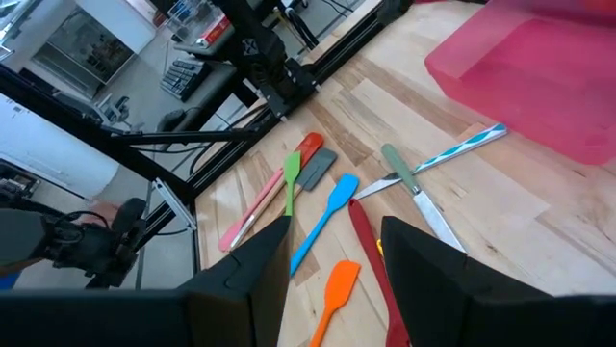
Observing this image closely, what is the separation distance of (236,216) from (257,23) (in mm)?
389

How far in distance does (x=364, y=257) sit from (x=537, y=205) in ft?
0.678

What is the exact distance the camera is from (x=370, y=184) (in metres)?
0.482

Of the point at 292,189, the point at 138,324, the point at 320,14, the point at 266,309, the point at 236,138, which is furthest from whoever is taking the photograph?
the point at 320,14

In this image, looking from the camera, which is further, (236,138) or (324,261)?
(236,138)

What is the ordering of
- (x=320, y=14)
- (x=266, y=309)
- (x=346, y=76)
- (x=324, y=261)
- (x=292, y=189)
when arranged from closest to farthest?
1. (x=266, y=309)
2. (x=324, y=261)
3. (x=292, y=189)
4. (x=346, y=76)
5. (x=320, y=14)

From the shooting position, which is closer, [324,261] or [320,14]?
[324,261]

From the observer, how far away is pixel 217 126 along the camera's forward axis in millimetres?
955

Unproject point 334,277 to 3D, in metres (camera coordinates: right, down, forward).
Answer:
(0.036, 0.140, 0.426)

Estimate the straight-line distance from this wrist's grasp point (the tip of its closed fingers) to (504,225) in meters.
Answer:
0.309

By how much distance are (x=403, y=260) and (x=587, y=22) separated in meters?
0.517

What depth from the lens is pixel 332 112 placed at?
0.648 metres

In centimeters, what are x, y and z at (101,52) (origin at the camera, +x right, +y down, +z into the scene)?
(-326.4, -192.6, 487.4)

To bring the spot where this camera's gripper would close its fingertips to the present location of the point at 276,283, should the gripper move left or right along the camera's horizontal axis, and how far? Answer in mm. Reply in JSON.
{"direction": "left", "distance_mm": 19}

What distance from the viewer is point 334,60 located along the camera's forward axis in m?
0.729

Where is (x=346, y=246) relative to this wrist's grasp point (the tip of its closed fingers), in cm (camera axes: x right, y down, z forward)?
(4.5, 8.4, 33.6)

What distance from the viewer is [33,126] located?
138.04 inches

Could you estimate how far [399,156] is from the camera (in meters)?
0.473

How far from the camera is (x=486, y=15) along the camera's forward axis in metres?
0.447

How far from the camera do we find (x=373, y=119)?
559 millimetres

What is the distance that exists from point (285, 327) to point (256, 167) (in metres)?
0.365

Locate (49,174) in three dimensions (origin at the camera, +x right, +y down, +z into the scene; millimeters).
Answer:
(-3073, 3, 3665)

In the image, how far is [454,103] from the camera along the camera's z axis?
47.0cm

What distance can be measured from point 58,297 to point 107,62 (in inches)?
241.86

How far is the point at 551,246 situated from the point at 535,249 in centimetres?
1.4

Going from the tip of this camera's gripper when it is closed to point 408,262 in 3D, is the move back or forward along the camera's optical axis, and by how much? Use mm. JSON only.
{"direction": "back", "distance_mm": 26}
